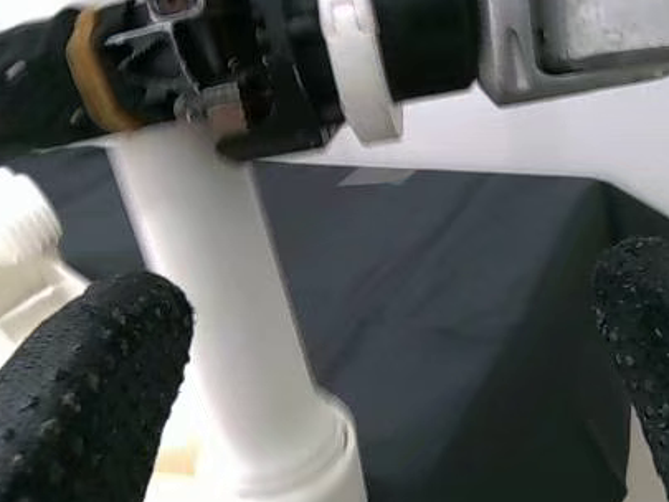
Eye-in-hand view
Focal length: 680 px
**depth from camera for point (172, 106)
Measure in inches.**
6.7 inches, roughly.

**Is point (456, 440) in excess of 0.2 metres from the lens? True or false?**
True.

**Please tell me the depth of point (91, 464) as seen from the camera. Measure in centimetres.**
Roughly 7.1 centimetres.

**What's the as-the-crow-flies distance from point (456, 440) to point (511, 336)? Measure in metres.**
It comes to 0.089 metres.

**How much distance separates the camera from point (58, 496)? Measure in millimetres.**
Maybe 66 millimetres.

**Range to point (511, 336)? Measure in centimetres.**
37.2 centimetres or so.

